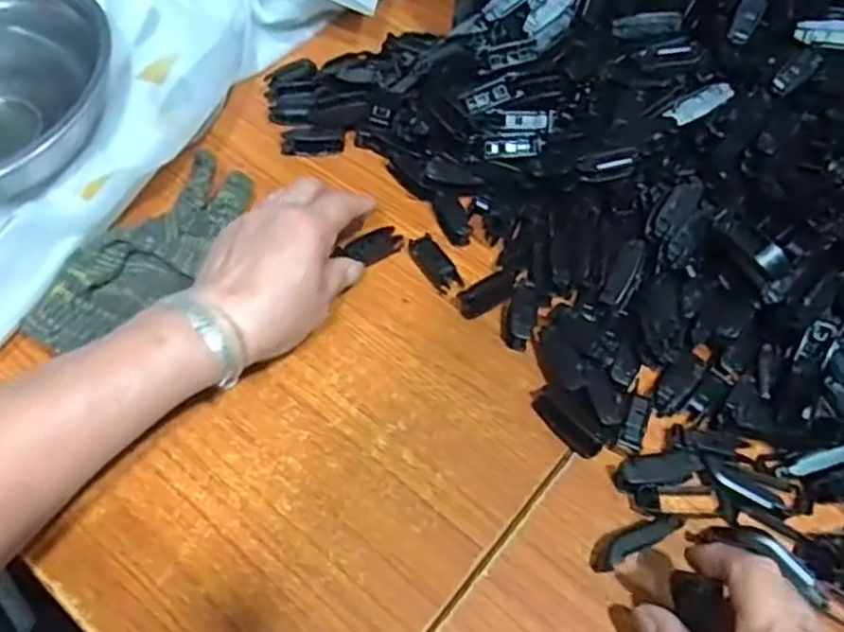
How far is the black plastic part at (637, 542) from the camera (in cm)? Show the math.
Edge pixels: (591, 567), (677, 516)
Physical size: about 5.5 cm
Apparent size = sqrt((677 - 591)^2 + (567 - 516)^2) = 100 px
Focal length: about 700 px
Distance = focal length * physical size / apparent size = 700 * 5.5 / 100 = 38.5 cm
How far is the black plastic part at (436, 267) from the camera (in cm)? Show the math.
Edge pixels: (410, 240), (449, 289)
Physical size: about 4.4 cm
Apparent size = sqrt((449 - 410)^2 + (289 - 240)^2) = 63 px
Distance = focal length * physical size / apparent size = 700 * 4.4 / 63 = 48.9 cm
